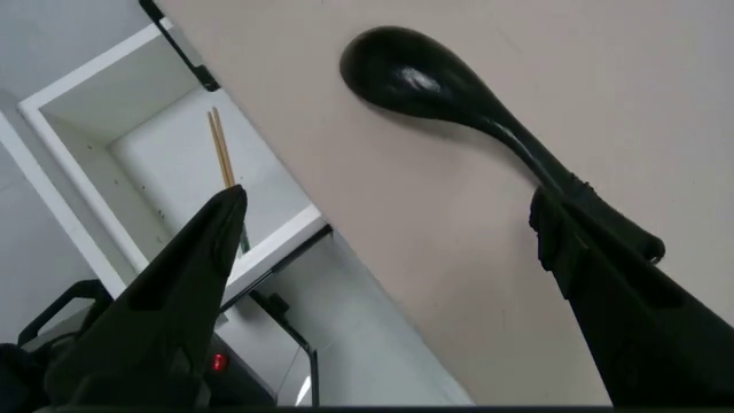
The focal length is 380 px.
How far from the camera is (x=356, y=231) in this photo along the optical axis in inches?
6.39

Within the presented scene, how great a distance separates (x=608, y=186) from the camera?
0.578 ft

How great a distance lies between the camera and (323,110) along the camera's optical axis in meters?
0.17

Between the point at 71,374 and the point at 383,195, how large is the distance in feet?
0.41

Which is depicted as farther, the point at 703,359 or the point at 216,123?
the point at 216,123

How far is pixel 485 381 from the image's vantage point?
15.7cm

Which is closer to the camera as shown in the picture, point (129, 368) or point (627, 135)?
point (129, 368)

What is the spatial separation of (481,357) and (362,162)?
3.89 inches

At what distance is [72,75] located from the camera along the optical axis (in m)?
0.45

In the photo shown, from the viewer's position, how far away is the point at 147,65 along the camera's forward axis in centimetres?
49.6

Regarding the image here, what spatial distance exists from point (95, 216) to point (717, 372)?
51.9cm

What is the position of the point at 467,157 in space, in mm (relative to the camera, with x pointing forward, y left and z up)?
(172, -49, 24)

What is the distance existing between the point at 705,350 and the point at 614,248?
29 millimetres

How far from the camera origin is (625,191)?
17.6 centimetres

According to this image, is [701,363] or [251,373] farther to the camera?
[251,373]

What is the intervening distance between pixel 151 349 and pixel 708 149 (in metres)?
0.25

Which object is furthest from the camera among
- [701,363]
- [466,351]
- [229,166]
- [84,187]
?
[229,166]

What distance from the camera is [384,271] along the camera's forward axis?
16.1 centimetres

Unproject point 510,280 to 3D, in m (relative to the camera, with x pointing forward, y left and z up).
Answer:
(0.164, -0.066, -0.032)

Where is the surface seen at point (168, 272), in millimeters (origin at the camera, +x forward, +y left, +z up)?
(82, 43, -14)

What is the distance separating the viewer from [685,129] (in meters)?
0.18

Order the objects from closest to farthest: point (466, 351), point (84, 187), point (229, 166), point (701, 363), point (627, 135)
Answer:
point (701, 363) → point (466, 351) → point (627, 135) → point (84, 187) → point (229, 166)

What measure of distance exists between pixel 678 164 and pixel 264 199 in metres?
0.50
